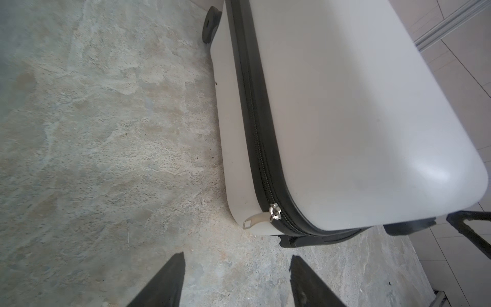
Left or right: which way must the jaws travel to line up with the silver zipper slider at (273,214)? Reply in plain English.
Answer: Relative to the gripper, the silver zipper slider at (273,214) is on the right.
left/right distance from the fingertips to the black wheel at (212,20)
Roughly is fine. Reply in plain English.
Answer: Measured left/right from the fingertips, the black wheel at (212,20) sits 4 cm left.
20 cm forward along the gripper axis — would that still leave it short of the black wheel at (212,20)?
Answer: yep
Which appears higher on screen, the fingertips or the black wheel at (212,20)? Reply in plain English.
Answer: The black wheel at (212,20) is higher in the photo.
